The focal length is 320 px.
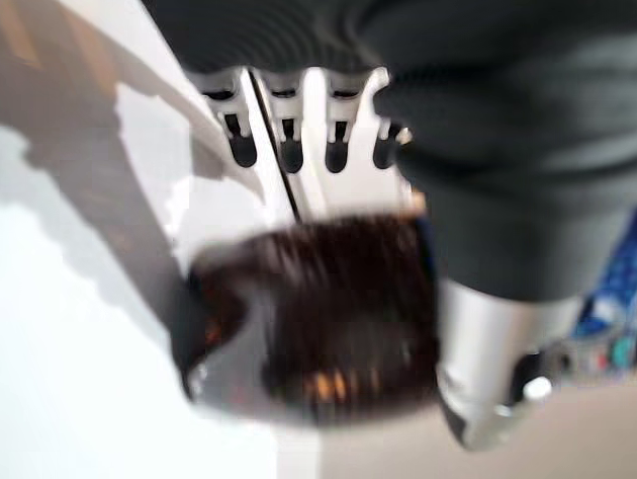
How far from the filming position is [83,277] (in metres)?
0.099

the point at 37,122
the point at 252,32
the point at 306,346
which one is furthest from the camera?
the point at 306,346

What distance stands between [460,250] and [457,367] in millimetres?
41

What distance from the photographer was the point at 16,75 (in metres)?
0.086

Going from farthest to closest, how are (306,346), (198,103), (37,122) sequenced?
(198,103) > (306,346) > (37,122)

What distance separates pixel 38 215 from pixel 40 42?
50mm

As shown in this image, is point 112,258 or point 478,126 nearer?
point 478,126

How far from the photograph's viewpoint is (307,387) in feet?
0.390

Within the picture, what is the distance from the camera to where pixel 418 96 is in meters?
0.055

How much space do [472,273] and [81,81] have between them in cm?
13.0

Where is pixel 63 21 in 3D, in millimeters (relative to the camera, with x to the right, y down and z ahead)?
(-78, -67, 102)

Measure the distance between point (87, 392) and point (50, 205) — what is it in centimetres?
5.6

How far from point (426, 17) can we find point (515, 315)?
6.1 centimetres

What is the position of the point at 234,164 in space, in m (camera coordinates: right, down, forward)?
(-0.054, -0.047, 0.207)

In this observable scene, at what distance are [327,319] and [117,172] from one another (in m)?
0.093

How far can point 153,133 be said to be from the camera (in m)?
0.138

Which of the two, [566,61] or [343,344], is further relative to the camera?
[343,344]

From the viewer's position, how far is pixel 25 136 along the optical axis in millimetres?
88

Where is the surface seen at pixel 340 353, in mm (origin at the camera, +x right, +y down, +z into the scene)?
(8, 44, 118)

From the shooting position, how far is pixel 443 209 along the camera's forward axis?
6.4 cm

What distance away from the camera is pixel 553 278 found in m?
0.062

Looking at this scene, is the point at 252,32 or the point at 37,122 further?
the point at 37,122

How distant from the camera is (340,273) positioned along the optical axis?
4.98 inches
